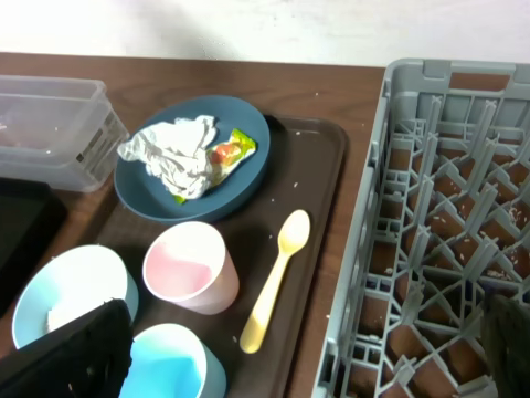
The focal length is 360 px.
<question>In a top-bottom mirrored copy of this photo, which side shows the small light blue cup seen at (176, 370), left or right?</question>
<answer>Left</answer>
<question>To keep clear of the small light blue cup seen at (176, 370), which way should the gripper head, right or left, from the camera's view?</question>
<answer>Right</answer>
